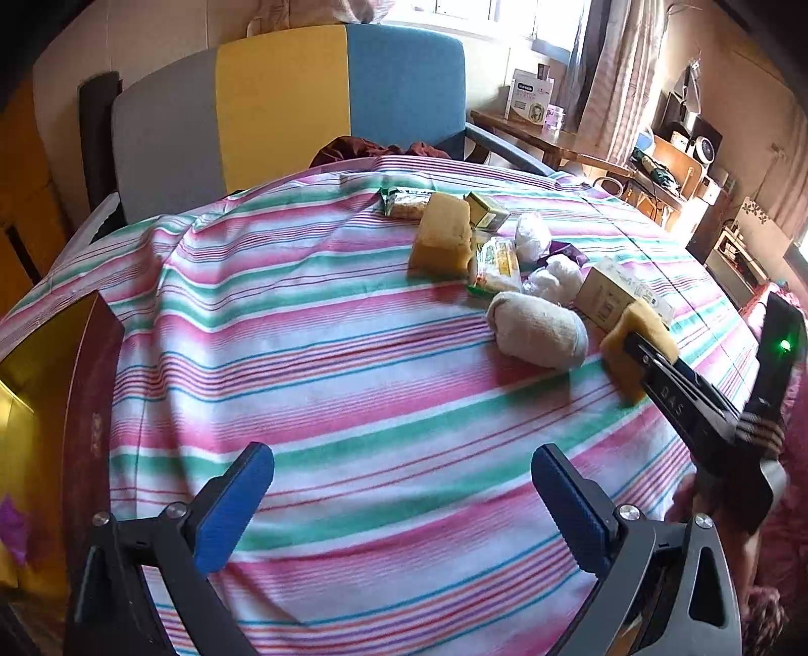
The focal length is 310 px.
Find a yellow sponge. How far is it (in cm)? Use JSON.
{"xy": [442, 249], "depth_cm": 25.4}
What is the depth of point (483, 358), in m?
0.227
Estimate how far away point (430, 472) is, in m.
0.170
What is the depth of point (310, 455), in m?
0.170
